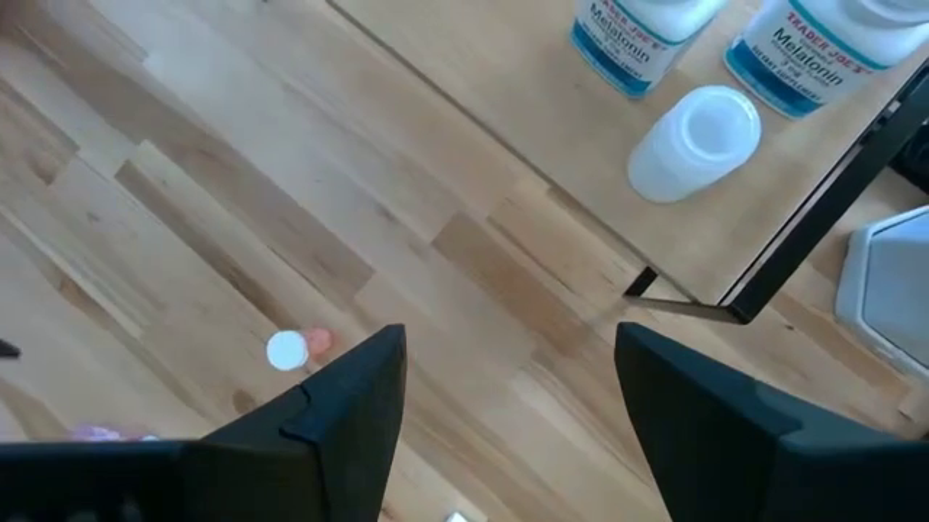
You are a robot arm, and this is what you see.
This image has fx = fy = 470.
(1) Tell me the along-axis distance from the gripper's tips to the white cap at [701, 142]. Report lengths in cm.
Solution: Approx. 7.2 cm
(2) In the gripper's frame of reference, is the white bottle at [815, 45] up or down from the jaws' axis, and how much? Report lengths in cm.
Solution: Up: 7.1 cm
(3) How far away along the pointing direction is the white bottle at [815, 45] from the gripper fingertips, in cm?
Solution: Approx. 9.8 cm
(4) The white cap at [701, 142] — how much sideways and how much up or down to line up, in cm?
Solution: Right: 6.9 cm and up: 3.7 cm
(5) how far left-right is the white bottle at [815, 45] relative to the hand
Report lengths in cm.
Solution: Right: 11.9 cm
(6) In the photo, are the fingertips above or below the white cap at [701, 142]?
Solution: Below
